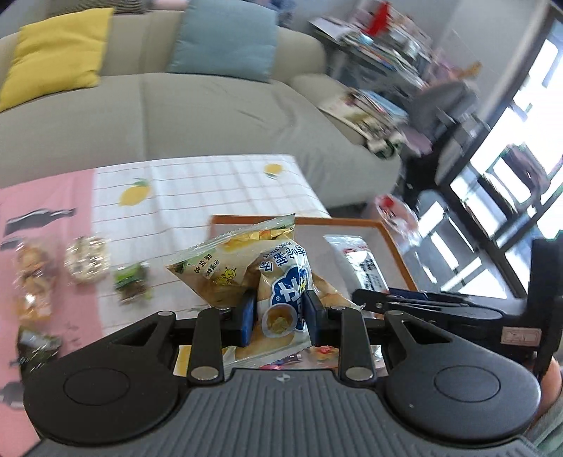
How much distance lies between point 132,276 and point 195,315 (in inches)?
4.04

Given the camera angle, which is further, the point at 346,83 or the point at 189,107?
the point at 346,83

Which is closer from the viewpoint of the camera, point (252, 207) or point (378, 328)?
point (378, 328)

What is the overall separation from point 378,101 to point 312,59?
1.629 ft

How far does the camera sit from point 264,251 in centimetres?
14.5

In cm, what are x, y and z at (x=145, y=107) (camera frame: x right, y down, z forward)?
(-41.5, -38.7, 64.3)

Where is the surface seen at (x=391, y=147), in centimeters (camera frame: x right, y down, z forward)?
(44.2, -36.4, 97.0)

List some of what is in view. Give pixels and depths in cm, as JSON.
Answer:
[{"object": "checked tablecloth", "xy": [197, 190], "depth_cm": 49.6}, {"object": "yellow packet", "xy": [225, 260], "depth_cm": 14.2}, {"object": "crumpled blue-and-white snack bag", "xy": [282, 281], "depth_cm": 13.8}]

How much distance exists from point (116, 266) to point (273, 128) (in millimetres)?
592

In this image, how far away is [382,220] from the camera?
0.95 meters

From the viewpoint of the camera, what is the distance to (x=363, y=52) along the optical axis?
3.419 feet

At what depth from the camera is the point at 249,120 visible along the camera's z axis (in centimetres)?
72.6

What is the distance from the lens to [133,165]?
0.48 meters

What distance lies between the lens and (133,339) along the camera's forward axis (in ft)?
0.25

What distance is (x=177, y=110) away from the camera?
0.66 meters

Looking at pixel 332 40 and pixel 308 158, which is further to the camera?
pixel 332 40

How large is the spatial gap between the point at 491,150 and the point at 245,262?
232.1cm

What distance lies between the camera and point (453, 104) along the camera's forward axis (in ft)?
3.20
